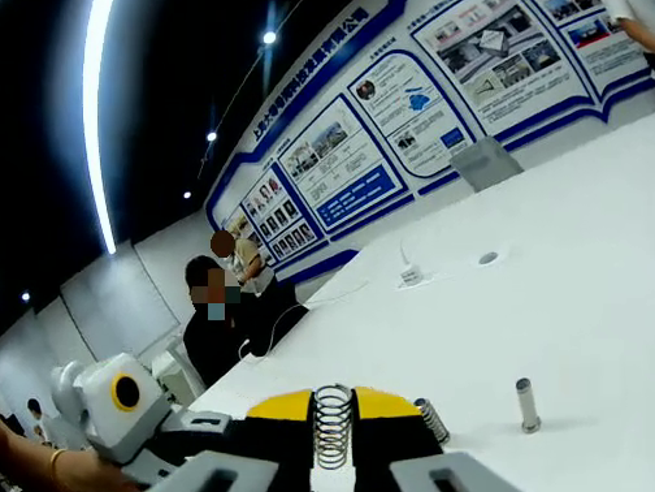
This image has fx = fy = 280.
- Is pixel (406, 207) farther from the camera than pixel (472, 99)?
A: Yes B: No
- A
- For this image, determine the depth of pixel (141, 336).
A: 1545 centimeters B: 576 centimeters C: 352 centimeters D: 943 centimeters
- C
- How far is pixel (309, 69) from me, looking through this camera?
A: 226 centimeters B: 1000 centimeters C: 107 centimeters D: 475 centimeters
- A
